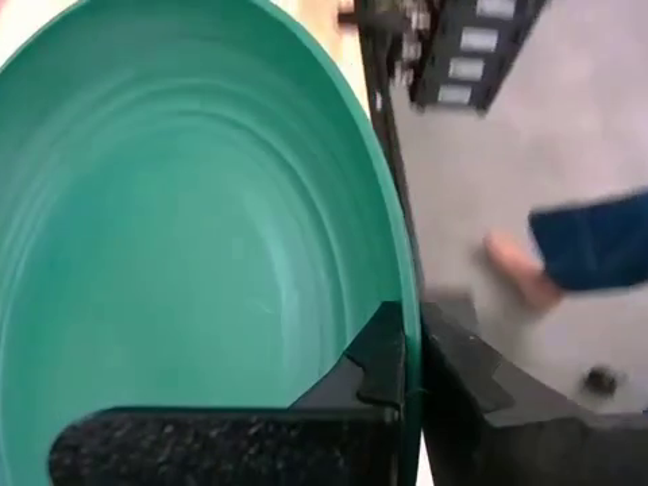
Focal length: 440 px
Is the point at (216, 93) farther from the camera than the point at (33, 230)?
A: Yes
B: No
B
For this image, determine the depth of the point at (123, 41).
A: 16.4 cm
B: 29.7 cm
A
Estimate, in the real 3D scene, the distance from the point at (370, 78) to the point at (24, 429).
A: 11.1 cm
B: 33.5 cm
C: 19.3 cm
B
